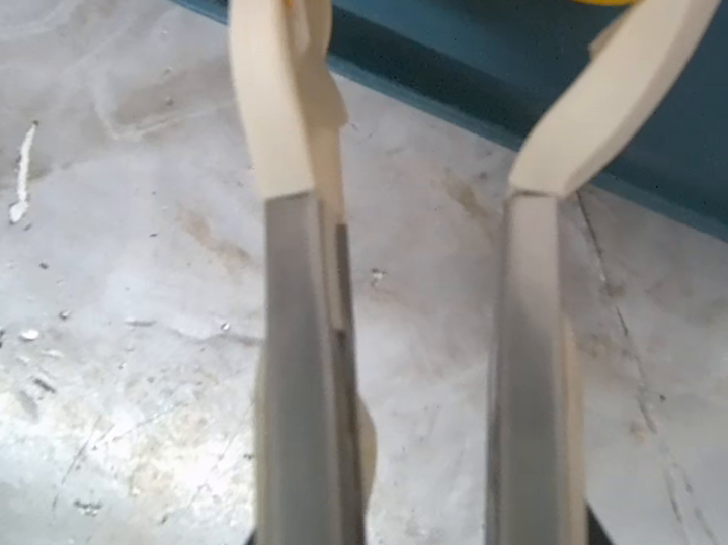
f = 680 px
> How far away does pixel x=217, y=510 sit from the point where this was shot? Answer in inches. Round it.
Looks like 6 inches.
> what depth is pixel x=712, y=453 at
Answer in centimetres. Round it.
Looks like 16 centimetres.
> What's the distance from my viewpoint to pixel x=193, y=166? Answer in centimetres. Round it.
I'd estimate 14 centimetres.
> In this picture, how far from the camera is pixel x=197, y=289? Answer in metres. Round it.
Its depth is about 0.15 metres.
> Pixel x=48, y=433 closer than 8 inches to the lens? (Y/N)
Y
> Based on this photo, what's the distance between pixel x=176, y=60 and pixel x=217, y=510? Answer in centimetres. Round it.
9 centimetres or so.
